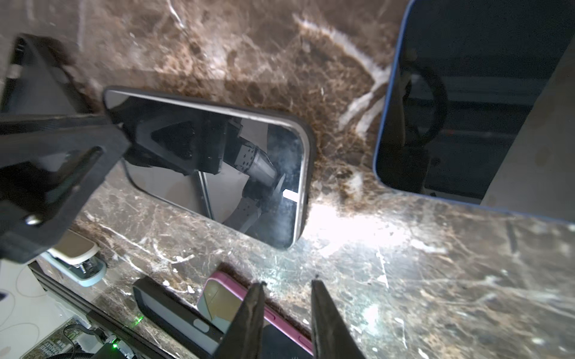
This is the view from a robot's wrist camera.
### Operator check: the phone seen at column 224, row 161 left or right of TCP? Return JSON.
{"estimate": "left"}

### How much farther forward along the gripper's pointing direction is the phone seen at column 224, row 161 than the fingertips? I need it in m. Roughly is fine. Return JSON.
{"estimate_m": 0.05}

